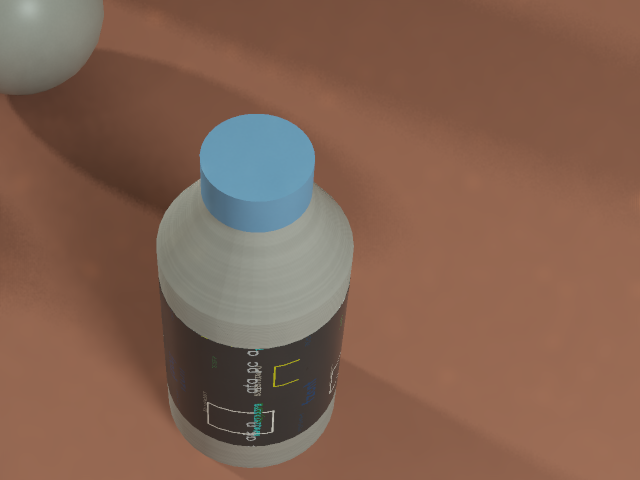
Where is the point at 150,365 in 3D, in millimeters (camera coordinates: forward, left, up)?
(432, 58, -43)

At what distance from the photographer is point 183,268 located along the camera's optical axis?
0.345m

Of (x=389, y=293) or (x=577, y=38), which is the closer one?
(x=389, y=293)

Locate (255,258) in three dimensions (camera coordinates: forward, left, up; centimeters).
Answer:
(33.6, 1.7, -0.5)

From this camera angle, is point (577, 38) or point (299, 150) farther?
point (577, 38)

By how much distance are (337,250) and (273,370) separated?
41 mm

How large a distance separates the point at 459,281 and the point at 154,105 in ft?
0.465

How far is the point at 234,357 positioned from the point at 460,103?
0.645ft

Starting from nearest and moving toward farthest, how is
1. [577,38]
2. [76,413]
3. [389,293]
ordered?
[76,413], [389,293], [577,38]

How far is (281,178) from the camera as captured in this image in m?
0.326

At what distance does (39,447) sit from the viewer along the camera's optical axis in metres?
0.411

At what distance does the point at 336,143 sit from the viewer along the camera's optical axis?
49.6cm

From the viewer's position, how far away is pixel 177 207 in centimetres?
35.5

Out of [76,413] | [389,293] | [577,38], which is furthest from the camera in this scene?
[577,38]

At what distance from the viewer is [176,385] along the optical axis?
393 mm

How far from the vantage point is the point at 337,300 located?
357 millimetres

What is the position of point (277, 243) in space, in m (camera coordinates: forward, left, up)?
(0.335, 0.011, -0.001)

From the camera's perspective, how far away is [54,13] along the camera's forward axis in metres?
0.459

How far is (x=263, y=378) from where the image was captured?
366 mm

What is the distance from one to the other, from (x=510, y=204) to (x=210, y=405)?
15.8 cm

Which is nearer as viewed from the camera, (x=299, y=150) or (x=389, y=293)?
(x=299, y=150)

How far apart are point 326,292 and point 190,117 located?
0.173 meters

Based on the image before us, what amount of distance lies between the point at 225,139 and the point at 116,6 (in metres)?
0.224
